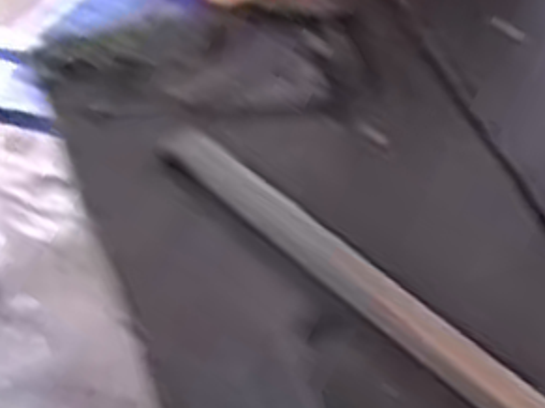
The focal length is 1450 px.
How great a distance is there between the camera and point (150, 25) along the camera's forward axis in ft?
3.372

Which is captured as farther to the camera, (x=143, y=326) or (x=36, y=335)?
(x=36, y=335)

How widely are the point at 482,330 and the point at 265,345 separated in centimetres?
12.4

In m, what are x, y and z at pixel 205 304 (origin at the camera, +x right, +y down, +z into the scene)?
(-0.037, 0.055, 0.814)

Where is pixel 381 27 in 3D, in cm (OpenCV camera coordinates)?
(7.6, -12.5, 102.3)

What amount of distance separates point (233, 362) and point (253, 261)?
0.075 m

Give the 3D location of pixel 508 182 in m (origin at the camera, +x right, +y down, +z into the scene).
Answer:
(0.147, -0.013, 0.898)

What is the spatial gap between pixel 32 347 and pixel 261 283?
1657 millimetres

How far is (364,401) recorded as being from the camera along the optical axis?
2.527 feet

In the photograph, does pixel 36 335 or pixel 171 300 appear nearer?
pixel 171 300

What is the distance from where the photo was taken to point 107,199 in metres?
0.871

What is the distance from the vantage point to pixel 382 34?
1.016 metres

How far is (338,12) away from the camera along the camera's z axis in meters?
1.038

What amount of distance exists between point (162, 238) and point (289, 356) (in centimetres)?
11.3

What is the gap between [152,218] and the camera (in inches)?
33.86

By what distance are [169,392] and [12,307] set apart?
5.561 ft

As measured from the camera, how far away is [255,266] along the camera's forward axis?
836 millimetres

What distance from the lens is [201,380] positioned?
2.565ft

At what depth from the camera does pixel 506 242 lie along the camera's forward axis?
2.829ft

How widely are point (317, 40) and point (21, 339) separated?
60.01 inches
